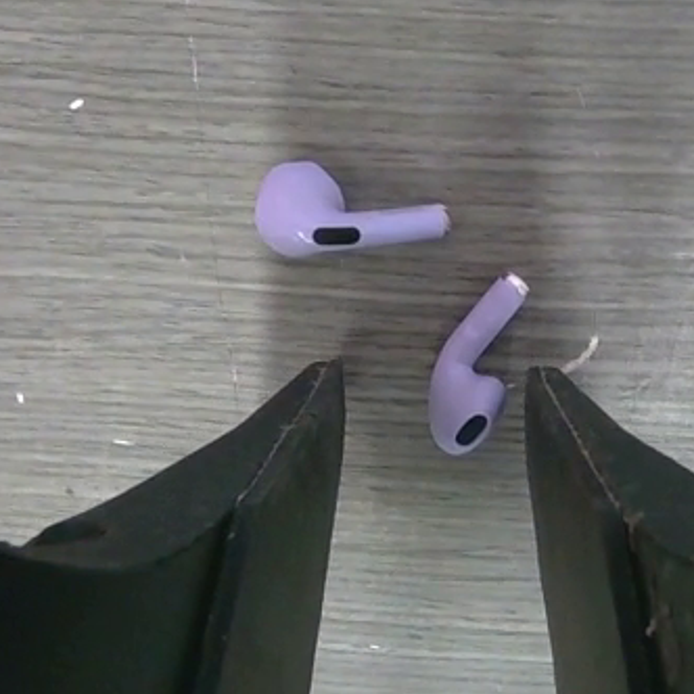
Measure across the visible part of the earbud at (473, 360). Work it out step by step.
Actual span ≈ 3.0 cm
Edge pixels: (453, 454), (489, 289)
Apparent span = √((489 − 453)² + (454 − 289)²) = 169 px
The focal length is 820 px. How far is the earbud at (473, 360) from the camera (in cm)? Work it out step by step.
Depth = focal length × actual span ÷ apparent span = 820 × 3.0 ÷ 169 = 14.6 cm
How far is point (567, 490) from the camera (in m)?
0.094
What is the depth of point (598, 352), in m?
0.151
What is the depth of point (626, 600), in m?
0.065
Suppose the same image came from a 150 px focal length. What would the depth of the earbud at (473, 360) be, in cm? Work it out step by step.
Depth = focal length × actual span ÷ apparent span = 150 × 3.0 ÷ 169 = 2.7 cm
